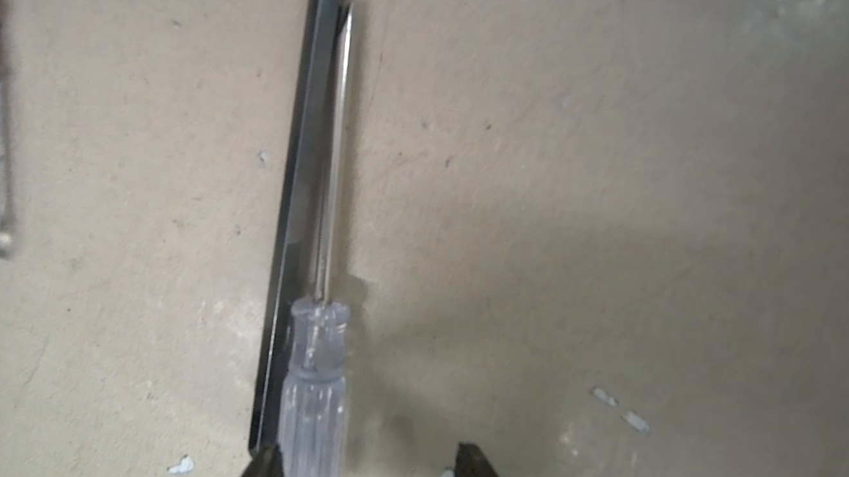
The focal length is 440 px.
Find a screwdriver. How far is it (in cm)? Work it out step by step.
Position in the image: (313, 390)
Edges: (294, 301), (347, 306)
Size in the image = √((347 − 294)² + (306 − 301)²) = 53 px
Physical size ≈ 1.4 cm
Depth = focal length × physical size ÷ size in the image = 440 × 1.4 ÷ 53 = 11.6 cm
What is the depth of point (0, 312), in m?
0.14
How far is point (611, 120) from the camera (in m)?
0.10
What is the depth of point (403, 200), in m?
0.11
